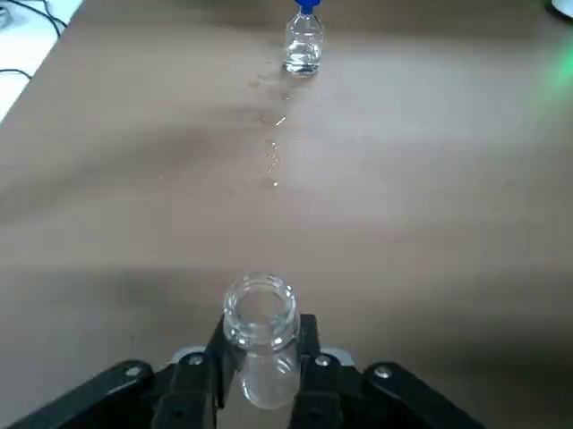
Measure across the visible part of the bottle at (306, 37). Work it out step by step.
True size ≈ 5.8 cm
Opposite edges: (286, 36), (323, 39)
Size in the image = √((323 − 286)² + (39 − 36)²) = 37 px
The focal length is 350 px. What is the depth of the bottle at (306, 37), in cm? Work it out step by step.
Distance from the camera = focal length × true size / size in the image = 350 × 5.8 / 37 = 54.9 cm
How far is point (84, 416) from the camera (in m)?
0.09
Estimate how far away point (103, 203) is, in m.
0.38
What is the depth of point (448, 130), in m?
0.48
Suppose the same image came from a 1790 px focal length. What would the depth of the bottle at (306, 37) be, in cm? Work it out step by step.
Distance from the camera = focal length × true size / size in the image = 1790 × 5.8 / 37 = 280.6 cm
